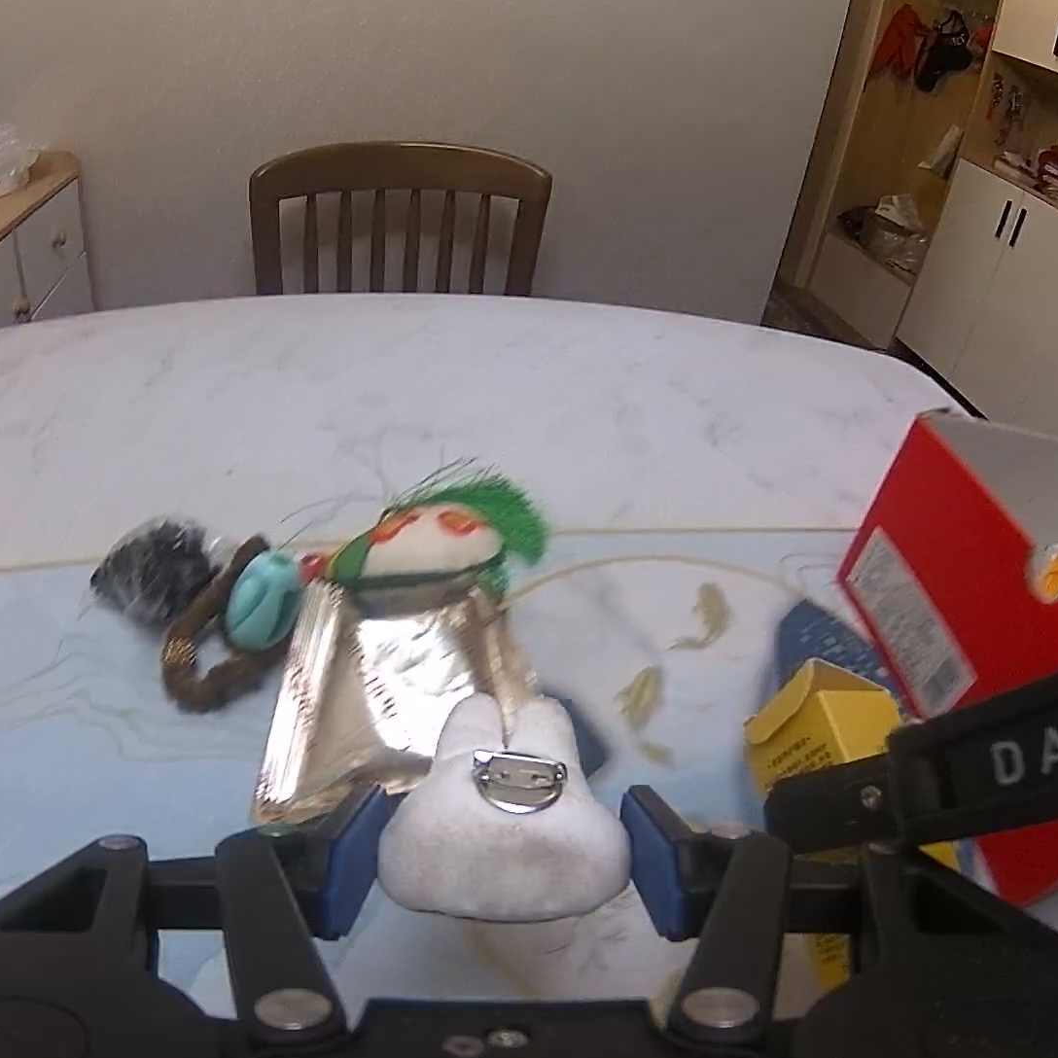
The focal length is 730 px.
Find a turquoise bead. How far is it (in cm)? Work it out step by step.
Pixel: (260, 601)
Edge pixels: (249, 652), (279, 550)
Size in the image = √((279 - 249)² + (652 - 550)²) = 106 px
True size ≈ 4.0 cm
Distance = focal length · true size / size in the image = 730 · 4.0 / 106 = 27.5 cm
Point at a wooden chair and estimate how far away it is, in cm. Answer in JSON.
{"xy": [401, 167], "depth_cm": 90.3}
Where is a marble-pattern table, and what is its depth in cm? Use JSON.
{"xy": [136, 406], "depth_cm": 40.0}
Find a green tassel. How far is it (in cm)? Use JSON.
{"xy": [442, 543], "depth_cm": 27.6}
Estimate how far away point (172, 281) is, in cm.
102.9
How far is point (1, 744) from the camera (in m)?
0.24
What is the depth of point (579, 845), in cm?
13.7
